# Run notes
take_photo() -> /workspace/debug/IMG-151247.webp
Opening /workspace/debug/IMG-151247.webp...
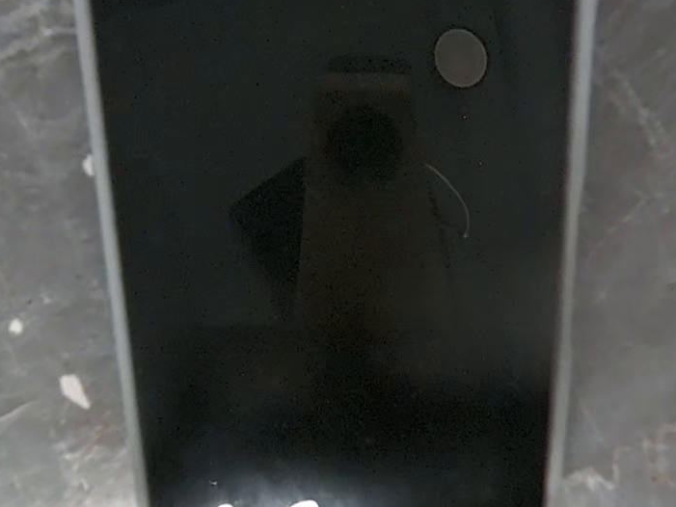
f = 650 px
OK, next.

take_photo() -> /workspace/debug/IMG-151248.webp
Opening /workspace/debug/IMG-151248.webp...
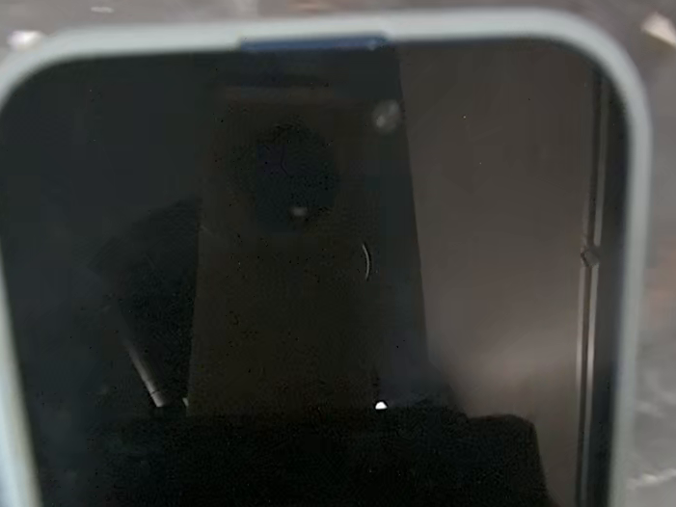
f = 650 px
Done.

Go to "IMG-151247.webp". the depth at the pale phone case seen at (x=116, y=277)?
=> about 11.2 cm
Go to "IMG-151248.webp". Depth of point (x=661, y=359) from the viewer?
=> about 15.3 cm
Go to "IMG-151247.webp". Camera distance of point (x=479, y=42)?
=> about 10.5 cm
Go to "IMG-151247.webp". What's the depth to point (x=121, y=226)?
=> about 10.9 cm
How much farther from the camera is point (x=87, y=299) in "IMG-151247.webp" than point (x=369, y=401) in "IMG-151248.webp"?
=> 4.0 cm
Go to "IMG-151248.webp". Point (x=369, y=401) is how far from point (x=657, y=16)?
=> about 12.7 cm
